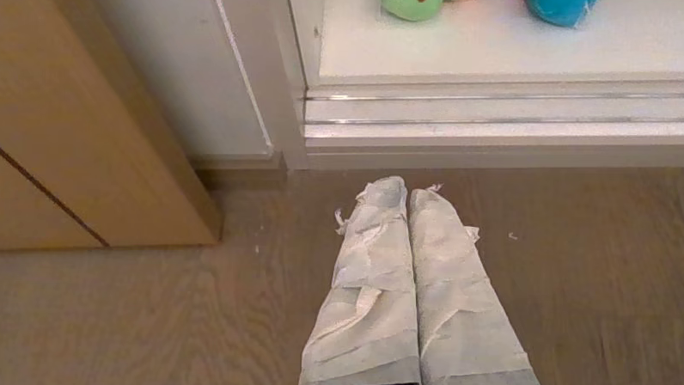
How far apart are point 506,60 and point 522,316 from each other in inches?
14.60

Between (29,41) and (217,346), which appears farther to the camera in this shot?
(217,346)

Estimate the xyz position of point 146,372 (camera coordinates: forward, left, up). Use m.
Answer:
(0.726, 0.258, -0.237)

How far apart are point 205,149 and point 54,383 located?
0.372 metres

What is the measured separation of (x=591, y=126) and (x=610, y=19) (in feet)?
0.632

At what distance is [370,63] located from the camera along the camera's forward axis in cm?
83.8

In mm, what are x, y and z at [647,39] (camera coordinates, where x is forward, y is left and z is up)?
(825, -451, 225)

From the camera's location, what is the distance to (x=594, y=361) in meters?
0.686

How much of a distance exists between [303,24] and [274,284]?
0.350 meters

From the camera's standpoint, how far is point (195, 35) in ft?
1.943

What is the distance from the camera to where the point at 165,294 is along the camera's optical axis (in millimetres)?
776

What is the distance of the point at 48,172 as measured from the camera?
0.608 metres

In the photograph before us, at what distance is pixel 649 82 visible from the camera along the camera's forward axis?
31.49 inches

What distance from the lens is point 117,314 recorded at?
2.519ft

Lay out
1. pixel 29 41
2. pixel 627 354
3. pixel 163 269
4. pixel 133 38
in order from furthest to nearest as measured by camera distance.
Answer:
pixel 163 269 → pixel 627 354 → pixel 133 38 → pixel 29 41

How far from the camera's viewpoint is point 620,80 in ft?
2.641

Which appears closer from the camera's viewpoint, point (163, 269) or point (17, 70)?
point (17, 70)

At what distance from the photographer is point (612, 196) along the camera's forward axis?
795mm

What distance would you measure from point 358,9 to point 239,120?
0.987 feet

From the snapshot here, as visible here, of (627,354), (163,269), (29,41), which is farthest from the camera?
(163,269)

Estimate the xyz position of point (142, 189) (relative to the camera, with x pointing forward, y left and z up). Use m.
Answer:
(0.641, 0.228, 0.003)

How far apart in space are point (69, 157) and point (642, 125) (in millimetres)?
725

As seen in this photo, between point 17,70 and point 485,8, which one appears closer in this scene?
point 17,70
